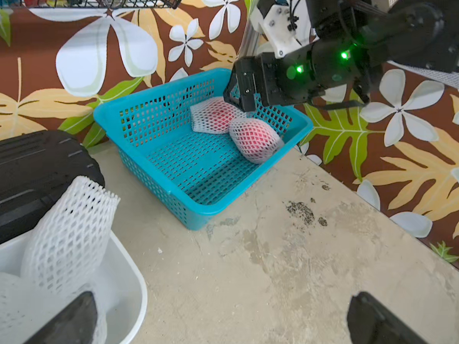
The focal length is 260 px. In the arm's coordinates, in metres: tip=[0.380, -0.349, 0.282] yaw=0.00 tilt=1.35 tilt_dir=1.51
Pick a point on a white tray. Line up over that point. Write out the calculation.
White tray: pixel (120, 272)
Going straight down, the gripper lands: below the picture
Error right in the picture ≈ -0.078 m
Error up in the picture ≈ 0.120 m
Picture right, in the arm's axes = (cos(yaw), sin(yaw)) = (cos(0.00), sin(0.00)) = (1.000, 0.000)
Picture up, in the arm's axes = (-sin(yaw), cos(yaw)) = (0.000, 1.000)
Move = error right × picture right + error up × picture up = -0.078 × (1.000, 0.000) + 0.120 × (0.000, 1.000) = (-0.078, 0.120) m
Target = tip + move = (0.380, -0.349) + (-0.078, 0.120) = (0.302, -0.229) m
Distance to move = √((-0.078)² + 0.120²) = 0.143 m
Lined up already (within 0.02 m)? 0.143 ≥ 0.02, so no
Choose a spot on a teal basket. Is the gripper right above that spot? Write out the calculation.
Teal basket: pixel (192, 168)
Going straight down, the gripper lands: below the picture
Error right in the picture ≈ -0.007 m
Error up in the picture ≈ 0.346 m
Picture right, in the arm's axes = (cos(yaw), sin(yaw)) = (cos(0.00), sin(0.00)) = (1.000, 0.000)
Picture up, in the arm's axes = (-sin(yaw), cos(yaw)) = (0.000, 1.000)
Move = error right × picture right + error up × picture up = -0.007 × (1.000, 0.000) + 0.346 × (0.000, 1.000) = (-0.007, 0.346) m
Target = tip + move = (0.380, -0.349) + (-0.007, 0.346) = (0.373, -0.003) m
Distance to move = √((-0.007)² + 0.346²) = 0.346 m
Lined up (within 0.02 m)? 0.346 ≥ 0.02, so no
